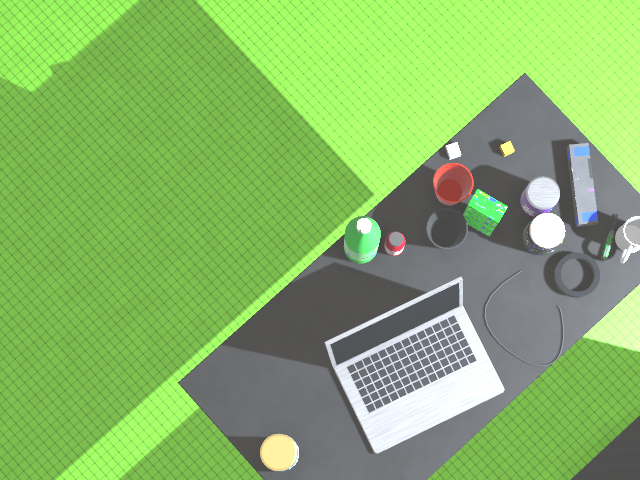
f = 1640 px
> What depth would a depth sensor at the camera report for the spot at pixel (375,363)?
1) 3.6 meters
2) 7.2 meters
1
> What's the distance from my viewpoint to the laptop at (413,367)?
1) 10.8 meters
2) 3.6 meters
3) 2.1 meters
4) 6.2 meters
2
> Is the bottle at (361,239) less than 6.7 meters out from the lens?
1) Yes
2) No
1
